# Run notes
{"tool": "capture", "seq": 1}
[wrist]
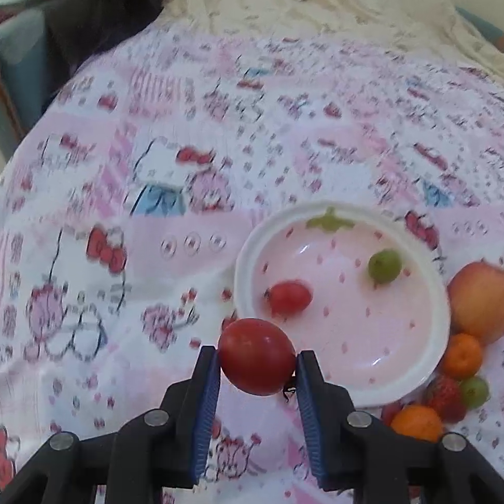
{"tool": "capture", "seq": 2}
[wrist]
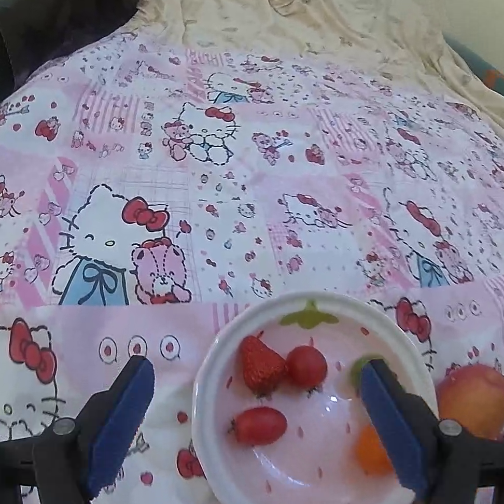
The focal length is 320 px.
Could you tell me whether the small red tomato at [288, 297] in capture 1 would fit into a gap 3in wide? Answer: Yep.
